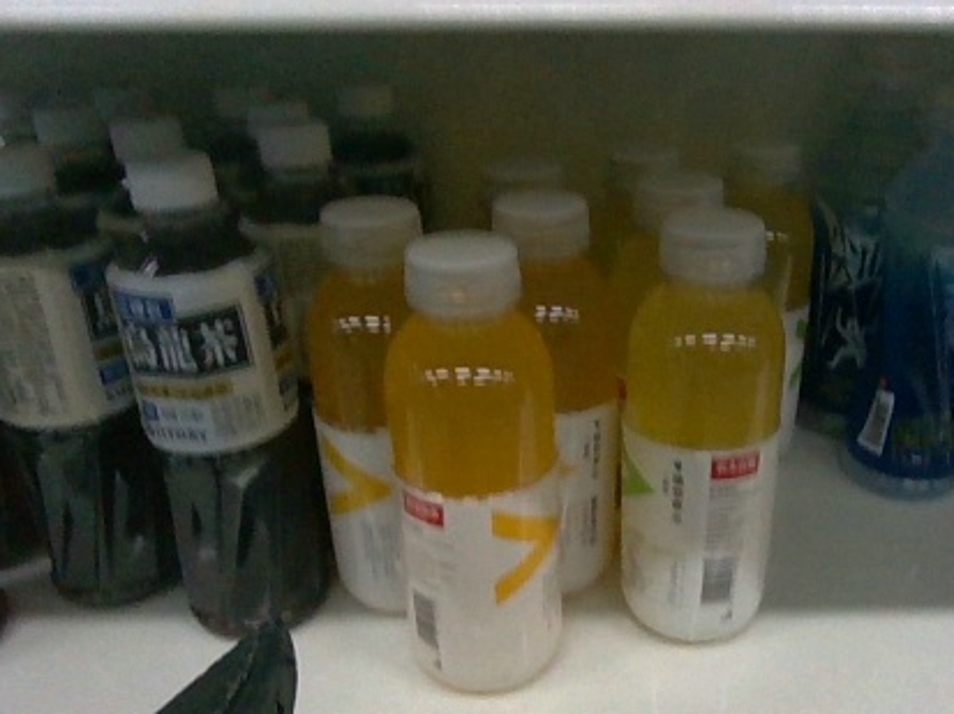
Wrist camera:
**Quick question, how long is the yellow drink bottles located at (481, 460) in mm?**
186 mm.

